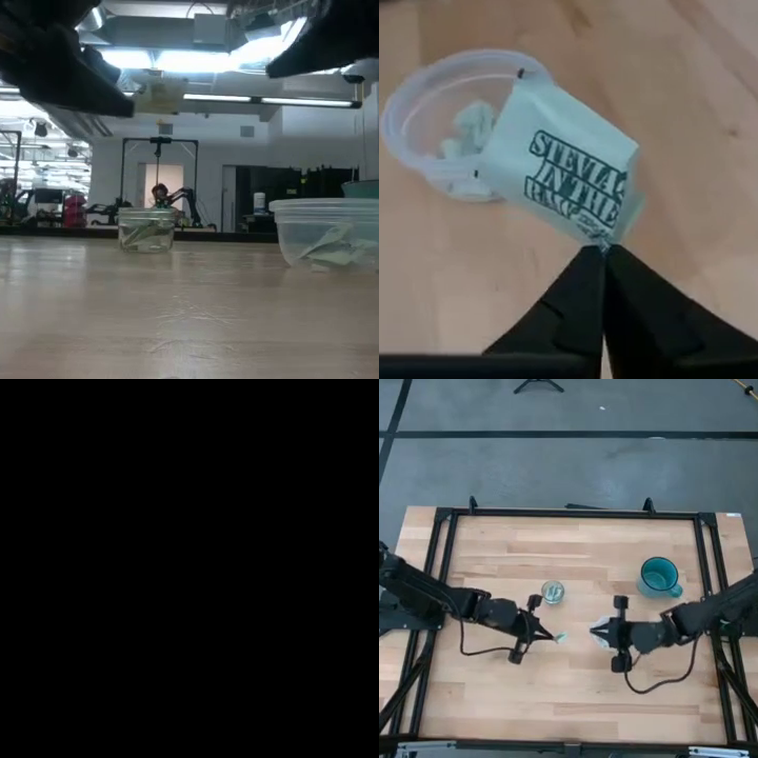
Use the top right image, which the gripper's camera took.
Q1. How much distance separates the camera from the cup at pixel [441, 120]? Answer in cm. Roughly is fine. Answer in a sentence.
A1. The cup at pixel [441, 120] is at a depth of 30 centimeters.

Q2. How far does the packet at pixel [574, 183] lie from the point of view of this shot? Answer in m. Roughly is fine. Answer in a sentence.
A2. Looking through the camera, the packet at pixel [574, 183] is about 0.11 meters away.

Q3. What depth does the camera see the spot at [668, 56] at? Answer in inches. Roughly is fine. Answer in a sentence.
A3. In camera coordinates, the spot at [668, 56] has a depth of 14 inches.

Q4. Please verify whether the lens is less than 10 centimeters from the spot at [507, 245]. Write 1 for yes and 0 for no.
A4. 0

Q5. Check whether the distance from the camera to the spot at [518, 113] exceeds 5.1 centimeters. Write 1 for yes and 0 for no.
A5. 1

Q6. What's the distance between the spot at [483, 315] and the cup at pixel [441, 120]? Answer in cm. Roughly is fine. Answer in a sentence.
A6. The direct distance between the spot at [483, 315] and the cup at pixel [441, 120] works out to 14 centimeters.

